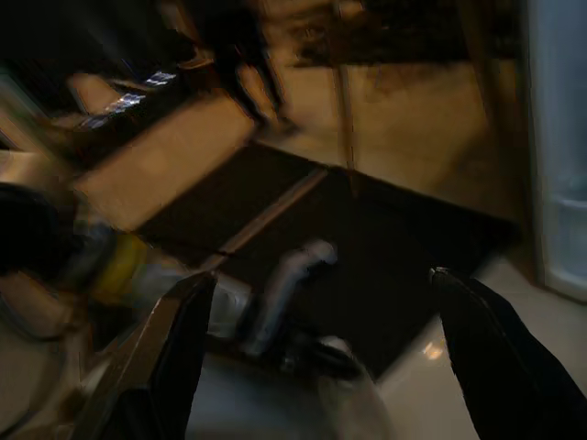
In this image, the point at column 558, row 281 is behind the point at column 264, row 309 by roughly 44cm.
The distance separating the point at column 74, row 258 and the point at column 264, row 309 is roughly 17cm.
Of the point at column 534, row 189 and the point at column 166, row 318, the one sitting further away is the point at column 534, row 189.
